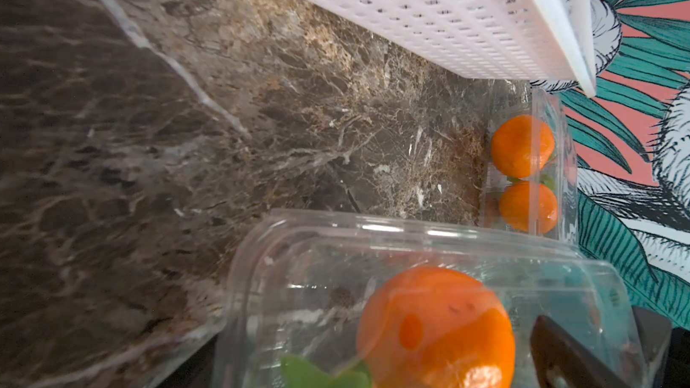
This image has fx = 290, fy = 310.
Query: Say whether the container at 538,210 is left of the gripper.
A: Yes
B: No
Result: B
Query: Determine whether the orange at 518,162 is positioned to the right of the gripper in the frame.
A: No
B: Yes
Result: B
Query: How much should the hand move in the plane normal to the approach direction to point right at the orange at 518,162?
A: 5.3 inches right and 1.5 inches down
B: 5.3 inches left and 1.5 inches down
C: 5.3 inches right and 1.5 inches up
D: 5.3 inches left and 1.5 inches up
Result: A
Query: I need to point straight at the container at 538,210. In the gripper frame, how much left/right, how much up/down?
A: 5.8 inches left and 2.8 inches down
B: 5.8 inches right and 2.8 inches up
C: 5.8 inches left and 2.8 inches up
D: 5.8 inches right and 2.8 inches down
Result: D
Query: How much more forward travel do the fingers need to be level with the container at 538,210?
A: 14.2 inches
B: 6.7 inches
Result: B
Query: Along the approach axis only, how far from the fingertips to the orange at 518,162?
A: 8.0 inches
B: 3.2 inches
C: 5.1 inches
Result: A
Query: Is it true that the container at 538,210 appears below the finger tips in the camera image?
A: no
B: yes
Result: A
